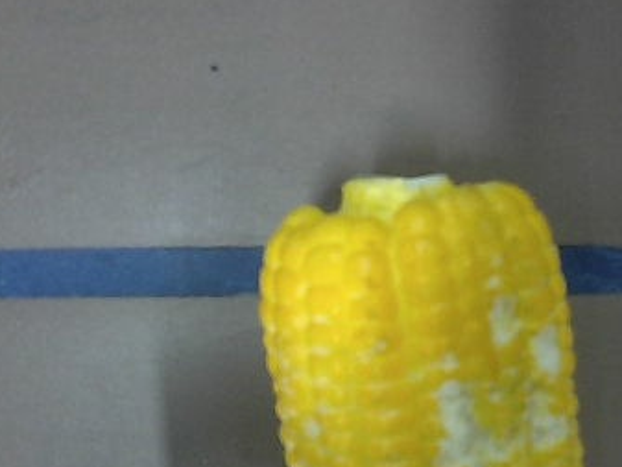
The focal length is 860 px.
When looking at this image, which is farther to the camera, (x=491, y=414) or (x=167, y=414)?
(x=167, y=414)

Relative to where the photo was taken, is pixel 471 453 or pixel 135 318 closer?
pixel 471 453

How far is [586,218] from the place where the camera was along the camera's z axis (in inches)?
6.47

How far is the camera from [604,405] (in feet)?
0.550

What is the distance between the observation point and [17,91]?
172 millimetres

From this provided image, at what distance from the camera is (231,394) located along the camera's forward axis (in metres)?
0.175

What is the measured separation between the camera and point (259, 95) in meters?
0.168

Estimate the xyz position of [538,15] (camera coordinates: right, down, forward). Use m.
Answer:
(0.043, -0.041, 0.162)

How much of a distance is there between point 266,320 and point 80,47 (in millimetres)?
68

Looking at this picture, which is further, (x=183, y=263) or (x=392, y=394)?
(x=183, y=263)

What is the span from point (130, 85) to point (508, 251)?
0.082 m

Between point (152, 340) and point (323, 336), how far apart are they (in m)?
0.057

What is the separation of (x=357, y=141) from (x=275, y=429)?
6.1cm

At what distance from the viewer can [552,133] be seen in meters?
0.164

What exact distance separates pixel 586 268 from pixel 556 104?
0.032m

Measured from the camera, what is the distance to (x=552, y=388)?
130mm

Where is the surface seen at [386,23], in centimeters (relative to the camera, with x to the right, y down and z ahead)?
(1.4, -3.9, 16.5)

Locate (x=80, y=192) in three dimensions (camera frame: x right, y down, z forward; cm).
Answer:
(-4.5, -0.8, 17.3)

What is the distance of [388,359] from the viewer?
0.125 m

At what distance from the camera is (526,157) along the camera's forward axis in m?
0.164
